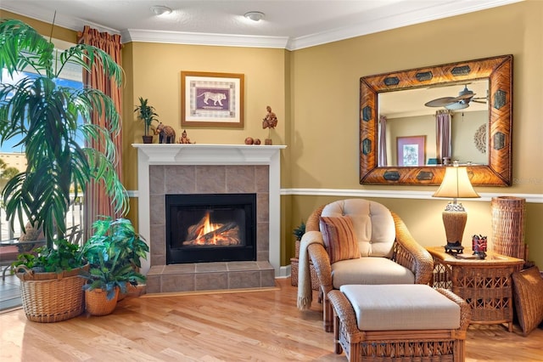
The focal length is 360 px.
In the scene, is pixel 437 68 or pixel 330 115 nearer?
pixel 437 68

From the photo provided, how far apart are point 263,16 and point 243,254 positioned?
244 cm

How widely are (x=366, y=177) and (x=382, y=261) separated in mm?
1075

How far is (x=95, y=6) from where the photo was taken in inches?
128

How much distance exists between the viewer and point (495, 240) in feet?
9.61

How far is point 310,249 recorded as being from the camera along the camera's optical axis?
2.82 metres

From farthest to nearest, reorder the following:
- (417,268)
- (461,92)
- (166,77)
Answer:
(166,77) > (461,92) > (417,268)

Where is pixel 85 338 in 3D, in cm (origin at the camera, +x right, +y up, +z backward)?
(-132, -112, -259)

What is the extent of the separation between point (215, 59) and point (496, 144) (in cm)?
283

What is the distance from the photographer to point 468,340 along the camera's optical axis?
2.58 meters

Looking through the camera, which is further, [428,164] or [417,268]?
[428,164]

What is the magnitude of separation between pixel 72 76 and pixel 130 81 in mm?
612

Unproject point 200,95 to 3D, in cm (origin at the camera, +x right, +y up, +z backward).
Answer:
(-76, 91, -390)

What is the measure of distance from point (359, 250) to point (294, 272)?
1.00m

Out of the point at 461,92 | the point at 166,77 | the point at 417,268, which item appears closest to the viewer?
the point at 417,268

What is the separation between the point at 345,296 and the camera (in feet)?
7.27

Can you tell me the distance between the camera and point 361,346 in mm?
1988

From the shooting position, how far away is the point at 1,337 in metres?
2.60

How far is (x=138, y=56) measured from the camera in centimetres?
380

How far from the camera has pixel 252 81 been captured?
4.00m

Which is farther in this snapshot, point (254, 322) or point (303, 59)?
point (303, 59)

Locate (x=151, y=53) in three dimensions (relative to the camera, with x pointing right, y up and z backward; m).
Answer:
(-1.26, 1.33, -3.82)

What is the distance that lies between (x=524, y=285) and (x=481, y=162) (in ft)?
3.40
